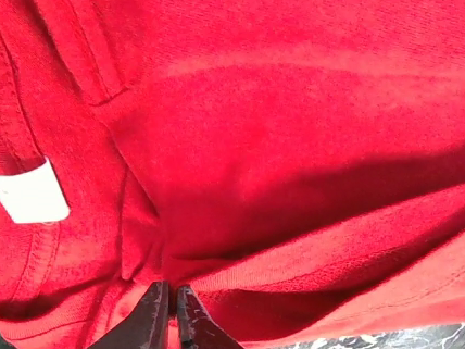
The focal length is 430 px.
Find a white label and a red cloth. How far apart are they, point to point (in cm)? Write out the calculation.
White label: pixel (30, 196), depth ≈ 14.7 cm
Red cloth: pixel (297, 146), depth ≈ 15.0 cm
Gap across the image ≈ 9.5 cm
Depth gap = 15.0 - 14.7 = 0.3 cm
Straight-line distance = √(gap across the image² + depth gap²) = √(9.5² + 0.3²) = 9.5 cm
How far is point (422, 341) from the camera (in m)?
0.278
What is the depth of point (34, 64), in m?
0.122
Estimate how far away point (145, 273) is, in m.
0.171
